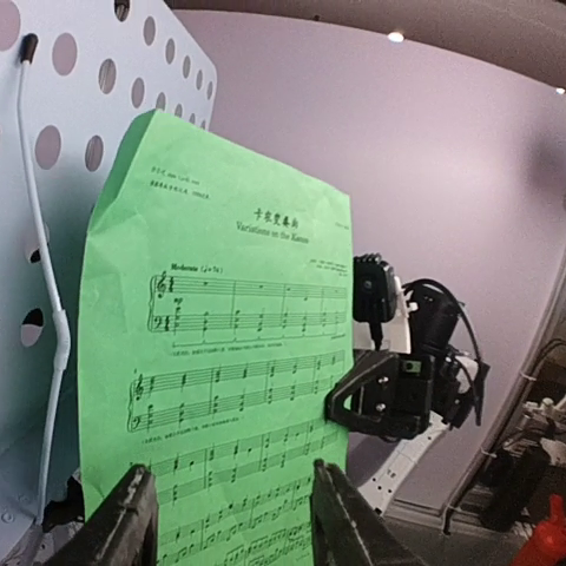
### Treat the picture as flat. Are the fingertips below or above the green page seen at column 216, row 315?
below

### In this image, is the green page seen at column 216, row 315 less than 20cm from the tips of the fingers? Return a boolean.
true

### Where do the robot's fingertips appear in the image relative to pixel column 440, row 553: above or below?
above

